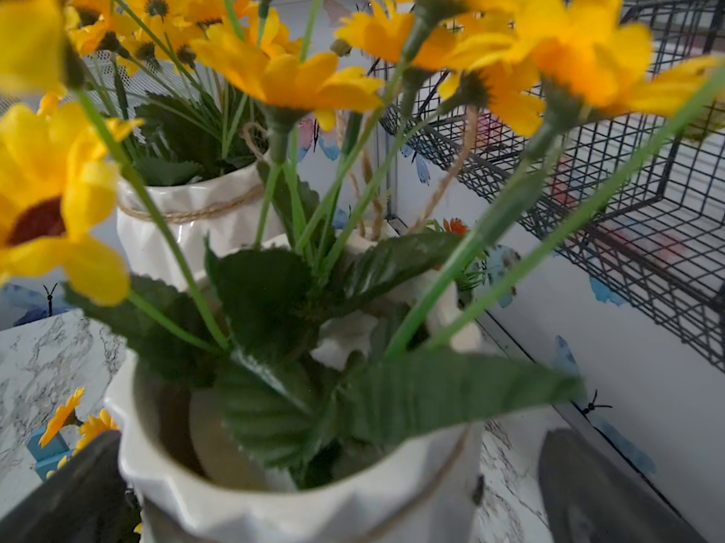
How far does the sunflower pot @ column 369, row 534 sit from the gripper fingertips? Roughly is fine.
=> 2 cm
